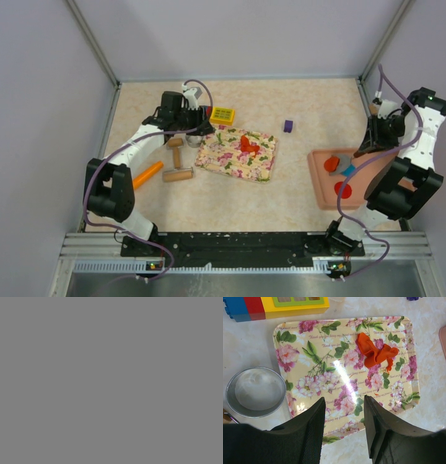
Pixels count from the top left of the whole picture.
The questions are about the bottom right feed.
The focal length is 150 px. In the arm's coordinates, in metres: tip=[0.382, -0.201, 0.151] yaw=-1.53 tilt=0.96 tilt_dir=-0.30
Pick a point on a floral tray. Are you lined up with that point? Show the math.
Floral tray: pixel (312, 366)
Going straight down, the gripper lands at: (315, 392)
Offset right in the picture ≈ -0.007 m
Offset up in the picture ≈ 0.044 m
Picture right, in the arm's axes = (cos(yaw), sin(yaw)) = (cos(-1.53), sin(-1.53)) = (0.041, -0.999)
Picture up, in the arm's axes = (-sin(yaw), cos(yaw)) = (0.999, 0.041)
Move = offset right × picture right + offset up × picture up = -0.007 × (0.041, -0.999) + 0.044 × (0.999, 0.041) = (0.044, 0.009) m
Target = tip + move = (0.382, -0.201) + (0.044, 0.009) = (0.426, -0.192) m
Distance to move = √(0.044² + 0.009²) = 0.045 m
Lined up (within 0.02 m)? 0.045 ≥ 0.02, so no
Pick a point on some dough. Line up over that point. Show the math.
Dough: pixel (375, 353)
Going straight down, the gripper lands at: (315, 392)
Offset right in the picture ≈ 0.114 m
Offset up in the picture ≈ 0.075 m
Picture right, in the arm's axes = (cos(yaw), sin(yaw)) = (cos(-1.53), sin(-1.53)) = (0.041, -0.999)
Picture up, in the arm's axes = (-sin(yaw), cos(yaw)) = (0.999, 0.041)
Move = offset right × picture right + offset up × picture up = 0.114 × (0.041, -0.999) + 0.075 × (0.999, 0.041) = (0.080, -0.111) m
Target = tip + move = (0.382, -0.201) + (0.080, -0.111) = (0.462, -0.312) m
Distance to move = √(0.080² + (-0.111)²) = 0.137 m
Lined up to begin with (within 0.02 m)? 0.137 ≥ 0.02, so no
